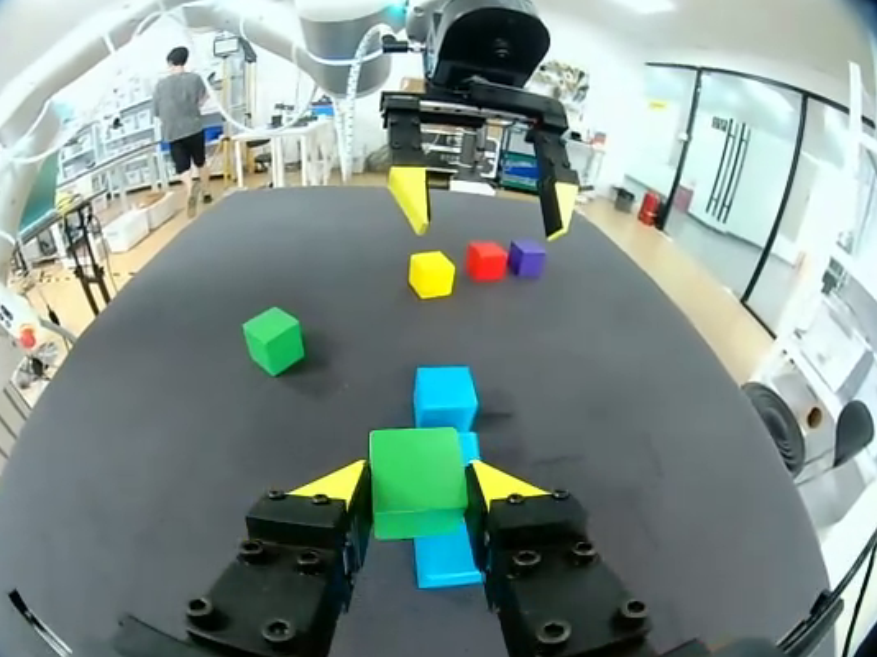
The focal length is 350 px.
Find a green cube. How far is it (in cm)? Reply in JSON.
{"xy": [414, 462], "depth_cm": 9.9}
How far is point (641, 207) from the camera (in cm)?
375.2
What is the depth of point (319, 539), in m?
0.06
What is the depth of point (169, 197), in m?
2.34
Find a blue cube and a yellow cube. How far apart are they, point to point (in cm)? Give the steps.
Blue cube: pixel (444, 391), depth ≈ 18.7 cm
Yellow cube: pixel (432, 270), depth ≈ 29.8 cm
Offset across the image ≈ 8.8 cm
Depth offset = 29.8 - 18.7 = 11.1 cm
Distance = sqrt(offset across the image^2 + depth offset^2) = sqrt(8.8^2 + 11.1^2) = 14.2 cm
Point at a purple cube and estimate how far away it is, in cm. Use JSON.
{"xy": [528, 253], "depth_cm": 35.0}
